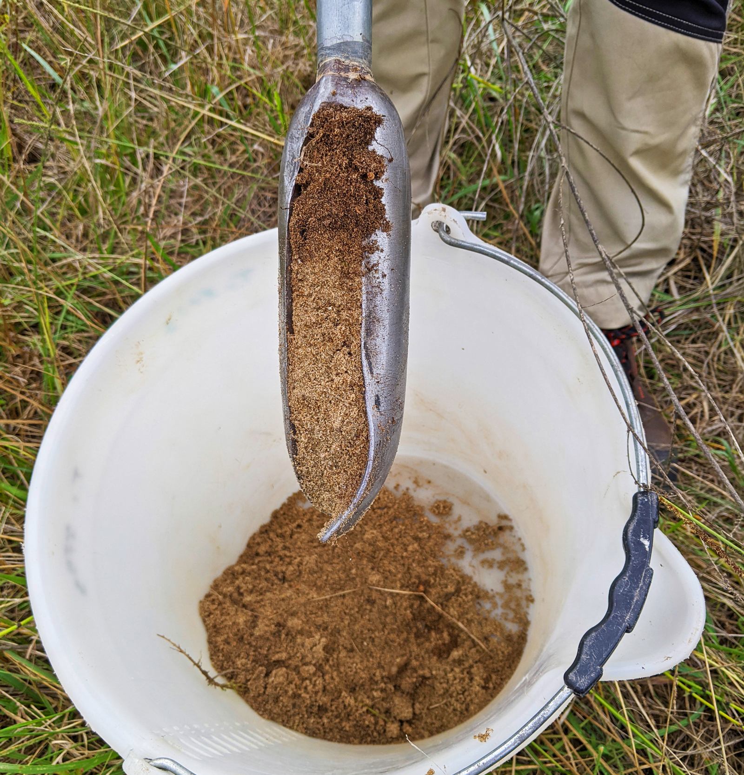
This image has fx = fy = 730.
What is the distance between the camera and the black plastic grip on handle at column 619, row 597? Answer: It's about 35.3 centimetres away.
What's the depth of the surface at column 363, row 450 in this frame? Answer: About 43.6 centimetres from the camera.
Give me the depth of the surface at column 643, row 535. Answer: About 36.9 centimetres from the camera.
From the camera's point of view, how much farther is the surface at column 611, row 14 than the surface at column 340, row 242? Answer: Roughly 8.2 centimetres.
